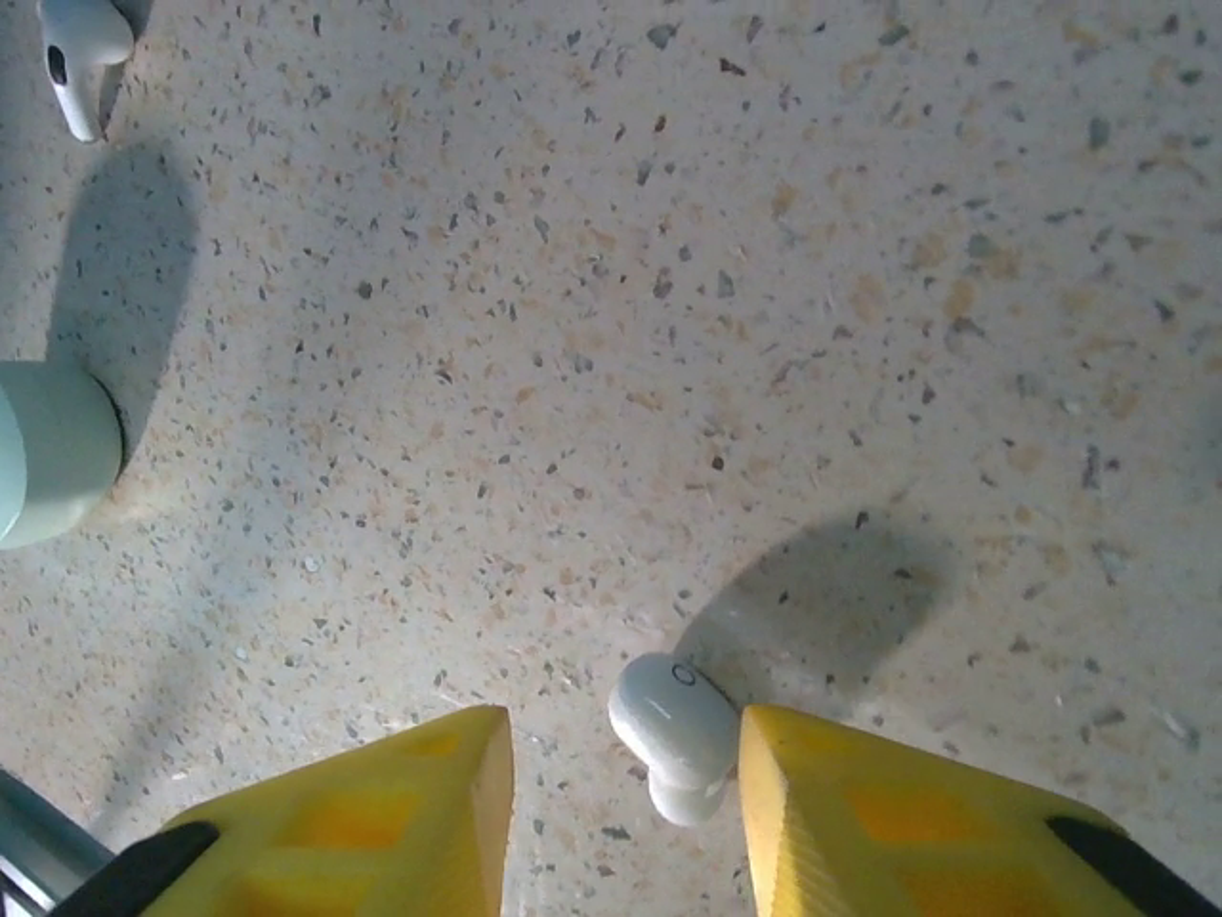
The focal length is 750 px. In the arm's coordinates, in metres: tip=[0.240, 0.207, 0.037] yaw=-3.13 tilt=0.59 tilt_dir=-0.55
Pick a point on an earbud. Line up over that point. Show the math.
Earbud: pixel (669, 711)
Spot straight below the gripper: (689, 683)
Gap right in the image: about -0.002 m
Gap up in the image: about -0.003 m
Image right, in the arm's axes = (cos(yaw), sin(yaw)) = (cos(-3.13), sin(-3.13)) = (-1.000, -0.012)
Image up, in the arm's axes = (-sin(yaw), cos(yaw)) = (0.012, -1.000)
Move = gap right * image right + gap up * image up = -0.002 * (-1.000, -0.012) + (-0.003) * (0.012, -1.000) = (0.002, 0.003) m
New position = tip + move = (0.240, 0.207) + (0.002, 0.003) = (0.242, 0.210) m
Length of the move = sqrt(0.002^2 + 0.003^2) = 0.004 m
Lined up before the move (within 0.02 m)? 0.004 < 0.02, so yes
